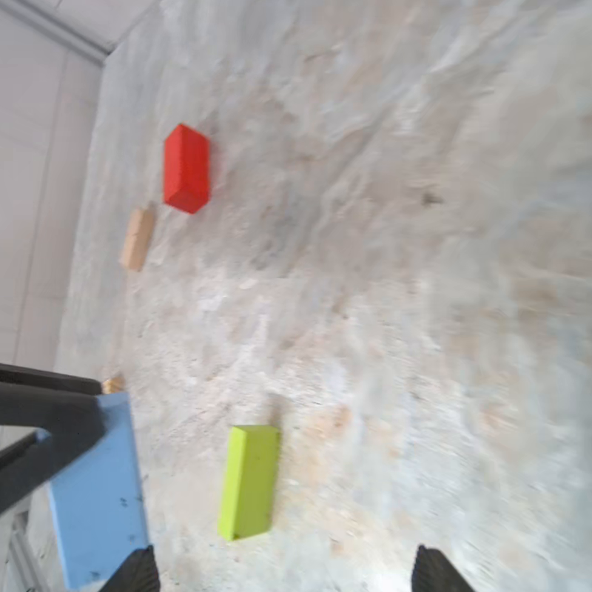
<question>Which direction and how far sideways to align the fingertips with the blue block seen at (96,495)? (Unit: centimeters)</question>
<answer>6.3 centimeters to the left</answer>
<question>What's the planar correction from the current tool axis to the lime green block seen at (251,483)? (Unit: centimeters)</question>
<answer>1.6 centimeters to the left, then 9.1 centimeters down</answer>
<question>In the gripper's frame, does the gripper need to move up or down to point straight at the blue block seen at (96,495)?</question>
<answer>down</answer>
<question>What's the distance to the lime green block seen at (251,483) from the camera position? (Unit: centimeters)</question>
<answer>24.1 centimeters</answer>
